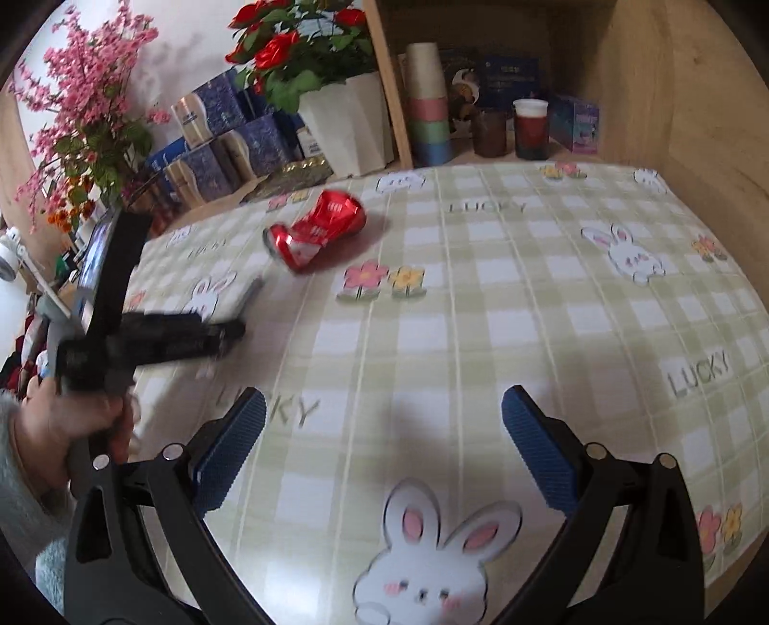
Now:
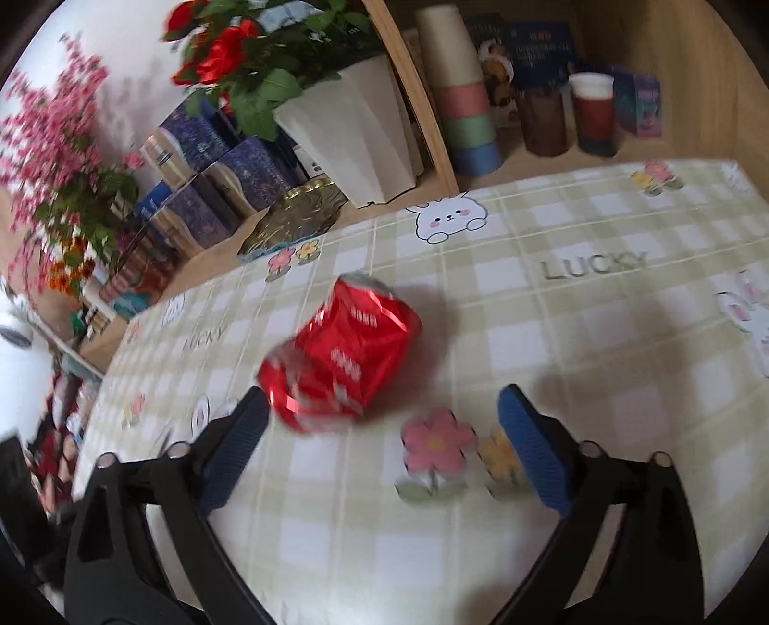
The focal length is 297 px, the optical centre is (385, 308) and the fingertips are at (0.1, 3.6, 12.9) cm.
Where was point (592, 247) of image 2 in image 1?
[487, 199]
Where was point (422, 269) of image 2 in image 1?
[375, 204]
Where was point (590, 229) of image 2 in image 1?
[490, 191]
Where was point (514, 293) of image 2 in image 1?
[427, 216]
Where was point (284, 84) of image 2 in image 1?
[310, 81]
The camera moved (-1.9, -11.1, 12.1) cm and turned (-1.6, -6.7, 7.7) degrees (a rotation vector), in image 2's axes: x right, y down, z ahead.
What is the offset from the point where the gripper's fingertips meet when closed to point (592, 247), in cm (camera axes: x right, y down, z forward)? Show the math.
Match in image 1: (487, 199)
Lens distortion: too large to triangulate
Estimated depth: about 18.4 cm
Right of the camera: about 16.0 cm
Down from the camera: about -4.6 cm
From the fingertips = (right, down, depth) - fingertips = (16.0, -4.6, 18.4) - (0.1, 3.6, 12.9) = (15.9, -8.2, 5.5) cm
Between the fingers? no
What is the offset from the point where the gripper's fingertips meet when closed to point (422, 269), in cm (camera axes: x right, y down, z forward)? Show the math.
Match in image 1: (375, 204)
Lens distortion: too large to triangulate
Estimated depth: about 24.0 cm
Right of the camera = (x - centre x) * depth / focal length = (422 - 385) * 24.0 / 297 = 3.0 cm
Down from the camera = (y - centre y) * depth / focal length = (269 - 308) * 24.0 / 297 = -3.2 cm
From the fingertips = (right, down, depth) - fingertips = (3.0, -3.2, 24.0) - (0.1, 3.6, 12.9) = (2.9, -6.8, 11.1) cm
Between the fingers? no
